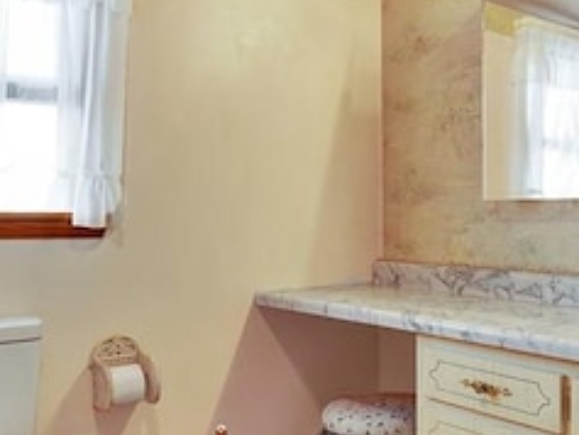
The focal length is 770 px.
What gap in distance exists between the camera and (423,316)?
6.87ft

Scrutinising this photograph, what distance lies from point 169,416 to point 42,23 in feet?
4.33

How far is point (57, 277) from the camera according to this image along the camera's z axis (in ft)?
7.72

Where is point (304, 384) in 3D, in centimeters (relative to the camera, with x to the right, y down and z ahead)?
(6, 63, 289)

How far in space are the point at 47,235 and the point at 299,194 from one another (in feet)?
3.09

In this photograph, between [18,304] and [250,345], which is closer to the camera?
[18,304]

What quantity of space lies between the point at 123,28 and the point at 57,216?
2.01ft

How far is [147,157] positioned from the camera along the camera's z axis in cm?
252

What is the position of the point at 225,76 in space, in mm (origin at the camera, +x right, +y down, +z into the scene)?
(-220, -485, 2676)

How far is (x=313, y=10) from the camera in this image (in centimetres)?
289

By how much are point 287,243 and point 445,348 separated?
94 centimetres

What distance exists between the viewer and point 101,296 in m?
2.43

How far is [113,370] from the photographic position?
235 centimetres

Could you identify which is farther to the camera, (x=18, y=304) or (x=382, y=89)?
(x=382, y=89)

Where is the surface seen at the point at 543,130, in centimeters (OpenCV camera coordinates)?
(80, -27, 242)

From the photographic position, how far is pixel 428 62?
286 cm

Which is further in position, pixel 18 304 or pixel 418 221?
pixel 418 221

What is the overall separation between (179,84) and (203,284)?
2.23ft

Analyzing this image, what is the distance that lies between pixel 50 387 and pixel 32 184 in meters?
0.62

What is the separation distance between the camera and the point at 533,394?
1.78 metres

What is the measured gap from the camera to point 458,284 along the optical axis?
267 cm
